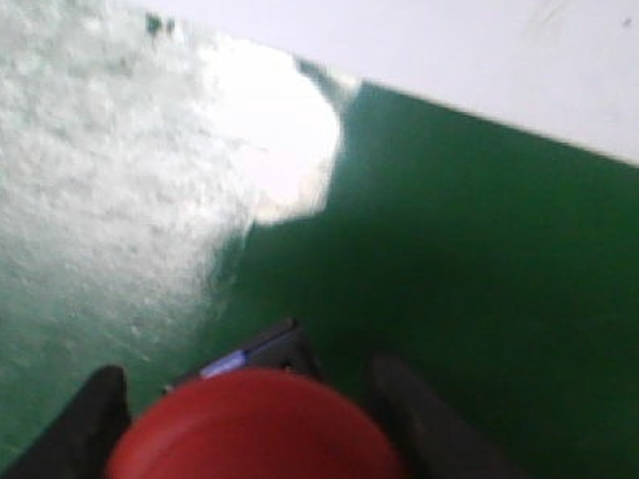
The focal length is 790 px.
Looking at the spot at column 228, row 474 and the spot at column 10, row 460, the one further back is the spot at column 10, row 460.
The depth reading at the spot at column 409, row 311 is 19 cm.
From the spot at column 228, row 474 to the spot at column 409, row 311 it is 11 cm.
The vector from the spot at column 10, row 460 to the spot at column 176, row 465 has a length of 12 cm.
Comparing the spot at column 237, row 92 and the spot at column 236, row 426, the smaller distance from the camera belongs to the spot at column 236, row 426.
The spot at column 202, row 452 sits 9 cm from the camera.
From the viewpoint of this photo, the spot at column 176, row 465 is 9 cm away.
